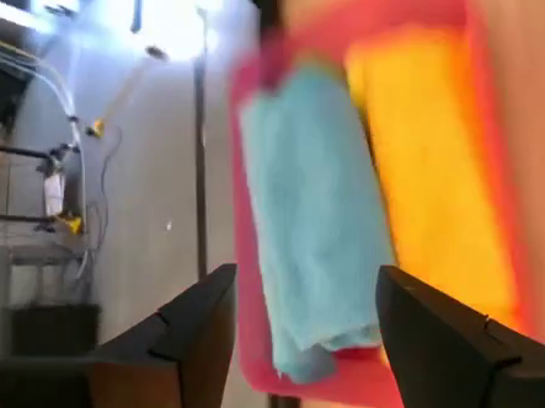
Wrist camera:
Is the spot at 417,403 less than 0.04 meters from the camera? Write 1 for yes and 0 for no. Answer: 0
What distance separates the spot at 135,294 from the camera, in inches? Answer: 89.4 inches
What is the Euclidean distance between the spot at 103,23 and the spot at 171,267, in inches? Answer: 77.1 inches
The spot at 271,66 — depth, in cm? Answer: 31.1 centimeters
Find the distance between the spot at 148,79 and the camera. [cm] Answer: 237.2 centimeters
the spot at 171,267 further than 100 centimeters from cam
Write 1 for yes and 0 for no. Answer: 1
